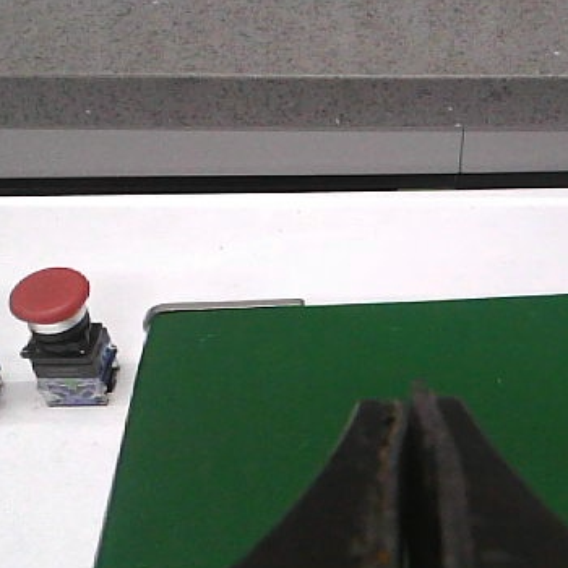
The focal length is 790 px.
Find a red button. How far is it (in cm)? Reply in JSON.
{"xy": [51, 296], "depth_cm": 40.5}
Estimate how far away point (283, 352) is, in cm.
38.6
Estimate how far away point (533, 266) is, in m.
0.538
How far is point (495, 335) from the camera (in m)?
0.397
